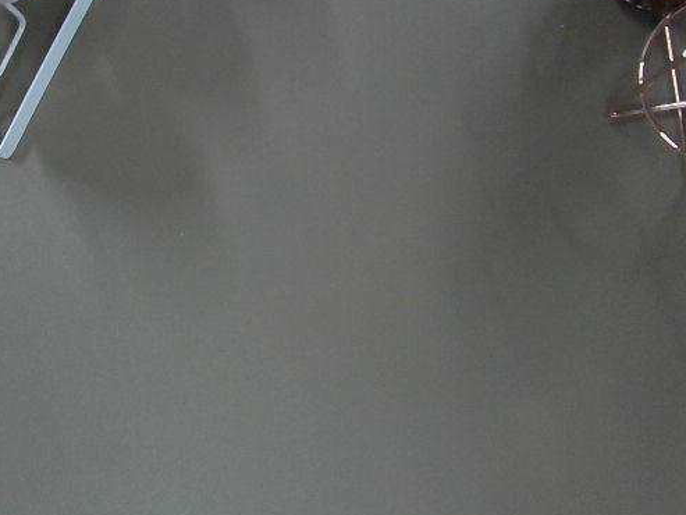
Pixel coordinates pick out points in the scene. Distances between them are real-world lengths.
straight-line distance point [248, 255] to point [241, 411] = 0.096m
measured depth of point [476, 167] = 0.391m
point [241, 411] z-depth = 0.397m
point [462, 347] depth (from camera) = 0.389m
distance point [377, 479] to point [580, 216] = 0.196m
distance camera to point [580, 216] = 0.387m
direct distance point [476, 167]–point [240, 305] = 0.166m
